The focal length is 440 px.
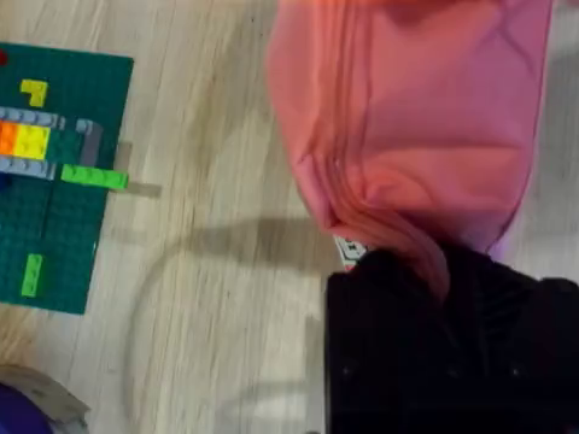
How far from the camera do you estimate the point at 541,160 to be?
246 millimetres

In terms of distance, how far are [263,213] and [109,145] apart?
0.105 m

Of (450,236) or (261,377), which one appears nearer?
(450,236)

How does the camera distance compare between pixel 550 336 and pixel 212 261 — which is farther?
pixel 212 261

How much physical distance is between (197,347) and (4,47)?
8.94 inches

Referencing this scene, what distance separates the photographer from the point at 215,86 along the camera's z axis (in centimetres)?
27.6

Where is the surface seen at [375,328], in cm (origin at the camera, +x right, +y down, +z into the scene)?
(2.2, 2.9, 11.1)

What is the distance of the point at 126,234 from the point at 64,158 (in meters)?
0.066

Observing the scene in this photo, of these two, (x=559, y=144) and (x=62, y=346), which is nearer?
(x=559, y=144)

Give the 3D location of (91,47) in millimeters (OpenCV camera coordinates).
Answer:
(-126, -108, 290)

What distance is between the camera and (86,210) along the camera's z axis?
27.4cm

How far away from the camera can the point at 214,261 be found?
0.264 m

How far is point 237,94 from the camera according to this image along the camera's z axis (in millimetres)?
274

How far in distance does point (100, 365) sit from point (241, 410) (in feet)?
0.288

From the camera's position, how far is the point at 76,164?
221 mm

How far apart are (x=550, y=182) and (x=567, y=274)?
5.3cm

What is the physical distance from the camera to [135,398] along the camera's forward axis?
26.0 cm

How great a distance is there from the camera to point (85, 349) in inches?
10.52

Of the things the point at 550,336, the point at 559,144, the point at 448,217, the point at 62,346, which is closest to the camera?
the point at 550,336

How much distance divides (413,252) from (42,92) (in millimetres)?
255

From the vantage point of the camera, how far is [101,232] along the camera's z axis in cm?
27.4

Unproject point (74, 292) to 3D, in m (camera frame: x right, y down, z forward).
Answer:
(-0.128, 0.045, 0.270)

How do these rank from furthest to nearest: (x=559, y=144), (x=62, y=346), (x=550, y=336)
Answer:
(x=62, y=346) → (x=559, y=144) → (x=550, y=336)
